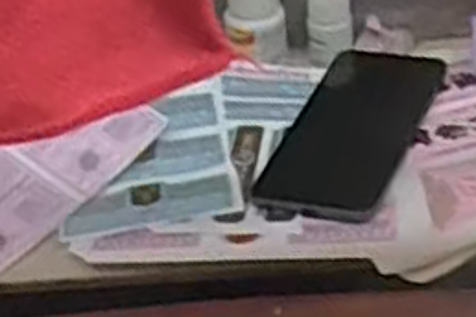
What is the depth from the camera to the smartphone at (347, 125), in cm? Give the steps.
Edges: (254, 204), (445, 64)
Actual size across the line of sight ~ 14.7 cm
Size in pixels = sqrt((445 - 254)**2 + (204 - 64)**2) = 237 px
Focal length ~ 1110 px
Distance = focal length * actual size / size in pixels = 1110 * 14.7 / 237 = 68.8 cm
